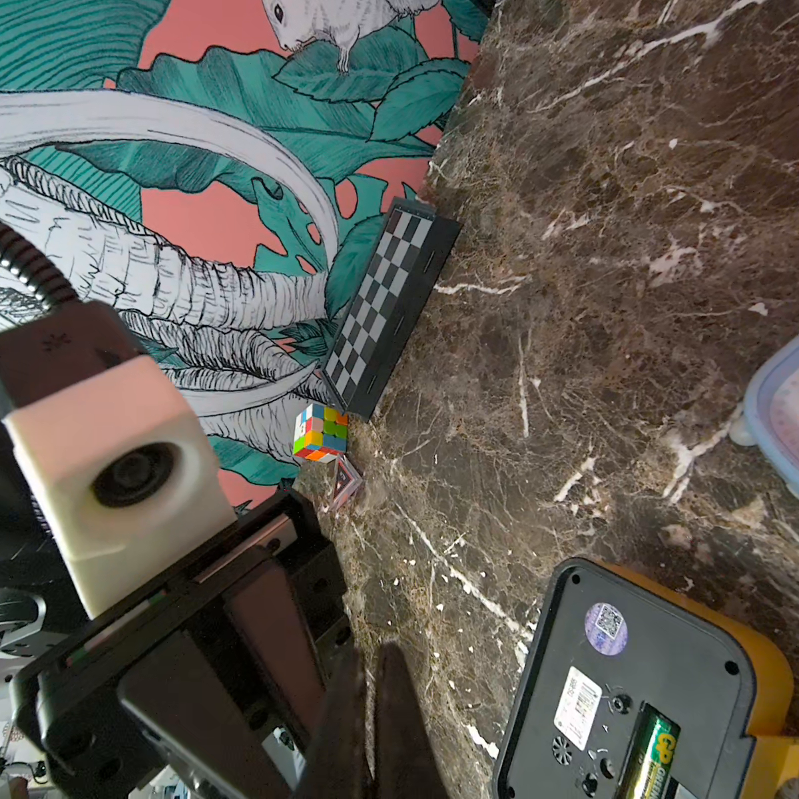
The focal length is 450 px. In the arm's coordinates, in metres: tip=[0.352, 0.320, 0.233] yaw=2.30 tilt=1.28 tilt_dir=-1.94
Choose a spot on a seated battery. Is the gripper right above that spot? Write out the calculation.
Seated battery: pixel (652, 700)
Spot straight below the gripper: (740, 691)
Gap right in the image ≈ -0.039 m
Gap up in the image ≈ -0.003 m
Image right, in the arm's axes = (cos(yaw), sin(yaw)) = (cos(2.30), sin(2.30)) = (-0.666, 0.746)
Image up, in the arm's axes = (-sin(yaw), cos(yaw)) = (-0.746, -0.666)
Move = gap right · image right + gap up · image up = -0.039 · (-0.666, 0.746) + (-0.003) · (-0.746, -0.666) = (0.028, -0.027) m
New position = tip + move = (0.352, 0.320) + (0.028, -0.027) = (0.380, 0.293) m
Distance to move = √(0.028² + (-0.027)²) = 0.039 m
Lined up (within 0.02 m)? 0.039 ≥ 0.02, so no
